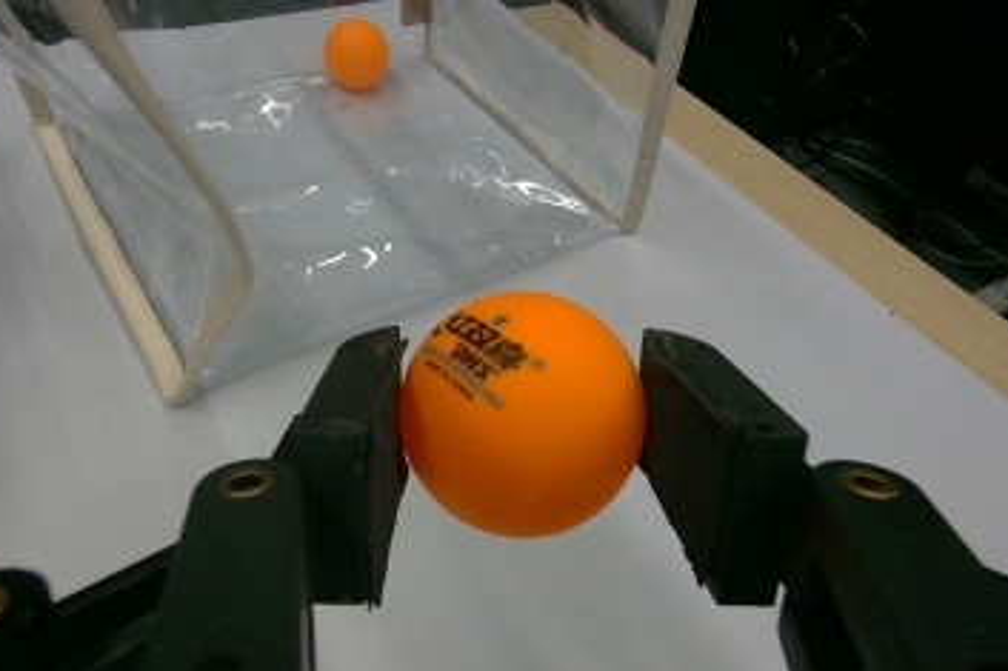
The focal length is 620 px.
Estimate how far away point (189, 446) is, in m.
0.23
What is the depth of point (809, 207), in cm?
41.6
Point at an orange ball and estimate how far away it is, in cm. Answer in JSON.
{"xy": [523, 392], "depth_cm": 7.1}
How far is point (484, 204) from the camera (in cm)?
33.9
